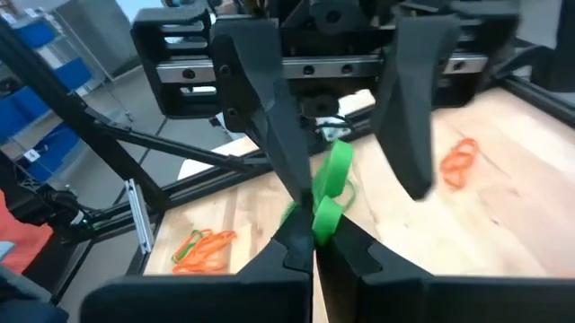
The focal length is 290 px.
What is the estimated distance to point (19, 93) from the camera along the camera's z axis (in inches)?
111.19

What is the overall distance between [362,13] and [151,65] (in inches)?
4.21

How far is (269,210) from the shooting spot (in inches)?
20.68

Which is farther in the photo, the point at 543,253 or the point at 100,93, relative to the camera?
the point at 100,93

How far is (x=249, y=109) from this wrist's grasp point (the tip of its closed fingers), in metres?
0.064

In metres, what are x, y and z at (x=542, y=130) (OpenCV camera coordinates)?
(0.374, -0.048, 0.423)

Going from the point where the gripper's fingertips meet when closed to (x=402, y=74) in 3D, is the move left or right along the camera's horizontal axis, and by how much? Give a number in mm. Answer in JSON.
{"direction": "right", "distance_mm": 37}

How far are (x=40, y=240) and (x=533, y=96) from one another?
2656 mm

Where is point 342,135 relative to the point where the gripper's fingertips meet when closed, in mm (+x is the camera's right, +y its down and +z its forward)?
(99, -73, 472)

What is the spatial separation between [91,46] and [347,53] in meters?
5.693

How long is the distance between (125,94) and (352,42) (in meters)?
5.516

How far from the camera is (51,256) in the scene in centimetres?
198.4

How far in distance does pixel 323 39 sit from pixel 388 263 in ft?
0.390

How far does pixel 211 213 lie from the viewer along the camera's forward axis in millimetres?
585

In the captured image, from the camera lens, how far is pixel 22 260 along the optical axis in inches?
70.35

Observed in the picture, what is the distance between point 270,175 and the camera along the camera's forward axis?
0.604 m

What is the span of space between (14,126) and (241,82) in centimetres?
365.3

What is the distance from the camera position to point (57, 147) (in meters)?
3.224

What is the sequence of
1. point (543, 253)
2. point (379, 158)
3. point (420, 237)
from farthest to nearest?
point (379, 158)
point (420, 237)
point (543, 253)

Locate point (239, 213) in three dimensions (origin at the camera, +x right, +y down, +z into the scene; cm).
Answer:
(-9.1, 9.6, 54.9)

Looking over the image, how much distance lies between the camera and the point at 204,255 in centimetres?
49.8

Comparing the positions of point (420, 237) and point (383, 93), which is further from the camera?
point (420, 237)

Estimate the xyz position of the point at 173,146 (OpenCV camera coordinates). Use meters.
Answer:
(-0.220, -0.032, 0.562)

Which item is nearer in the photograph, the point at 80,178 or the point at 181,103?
the point at 181,103

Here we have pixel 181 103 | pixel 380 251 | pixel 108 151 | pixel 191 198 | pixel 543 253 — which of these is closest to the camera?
pixel 380 251

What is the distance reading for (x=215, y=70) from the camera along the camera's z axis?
0.133 metres

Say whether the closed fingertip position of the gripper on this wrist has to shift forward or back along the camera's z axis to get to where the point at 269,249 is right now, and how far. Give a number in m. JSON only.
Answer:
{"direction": "back", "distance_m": 0.041}
